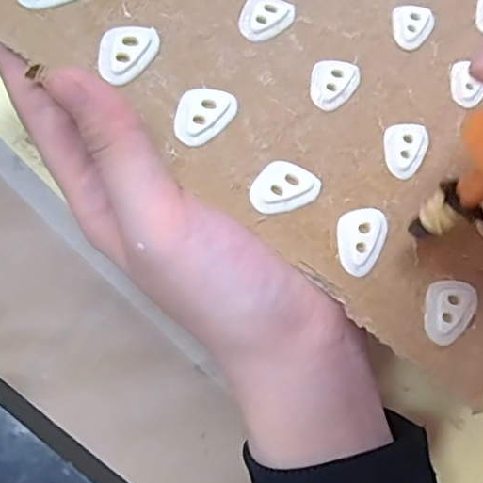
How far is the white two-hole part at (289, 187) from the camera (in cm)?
20.2
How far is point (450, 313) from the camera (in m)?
0.20
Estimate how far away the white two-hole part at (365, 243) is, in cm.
20.3
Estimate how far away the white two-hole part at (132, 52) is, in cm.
20.1
